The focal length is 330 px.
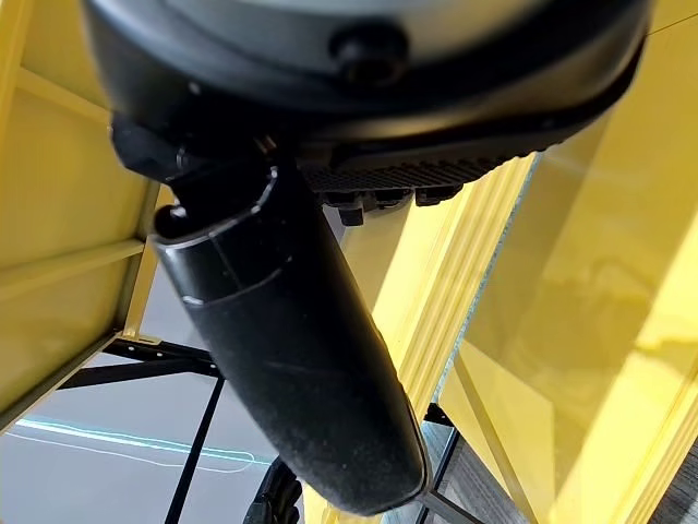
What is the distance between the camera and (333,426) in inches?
2.65

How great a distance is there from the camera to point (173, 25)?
0.040m

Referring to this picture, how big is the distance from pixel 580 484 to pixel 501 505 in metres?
0.372

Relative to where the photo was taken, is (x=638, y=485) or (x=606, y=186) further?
(x=606, y=186)

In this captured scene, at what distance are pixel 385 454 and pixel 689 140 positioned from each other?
2.188ft

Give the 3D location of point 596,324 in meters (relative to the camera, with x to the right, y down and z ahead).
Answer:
(0.390, 0.076, 0.520)

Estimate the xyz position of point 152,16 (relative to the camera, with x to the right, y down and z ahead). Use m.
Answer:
(-0.024, -0.032, 0.040)

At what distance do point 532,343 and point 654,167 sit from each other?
0.341m

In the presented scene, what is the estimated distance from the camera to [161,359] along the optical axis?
692mm

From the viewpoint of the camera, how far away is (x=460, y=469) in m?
0.965

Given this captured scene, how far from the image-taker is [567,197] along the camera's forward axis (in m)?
0.643

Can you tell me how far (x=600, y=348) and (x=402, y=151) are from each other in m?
0.594

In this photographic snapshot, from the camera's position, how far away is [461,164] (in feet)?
0.226

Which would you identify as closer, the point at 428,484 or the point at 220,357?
the point at 220,357

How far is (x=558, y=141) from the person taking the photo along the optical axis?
64mm

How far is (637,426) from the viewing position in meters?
0.429

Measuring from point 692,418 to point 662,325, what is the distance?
0.115 metres

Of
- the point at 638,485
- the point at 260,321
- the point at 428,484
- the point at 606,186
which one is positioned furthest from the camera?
the point at 606,186

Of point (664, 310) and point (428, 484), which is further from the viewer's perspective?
point (664, 310)

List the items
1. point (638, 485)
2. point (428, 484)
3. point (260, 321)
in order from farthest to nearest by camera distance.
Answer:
point (638, 485), point (428, 484), point (260, 321)

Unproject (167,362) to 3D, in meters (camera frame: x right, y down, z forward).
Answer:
(-0.368, 0.177, 0.672)

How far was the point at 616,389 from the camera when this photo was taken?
0.465m

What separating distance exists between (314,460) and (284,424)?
0.040 feet
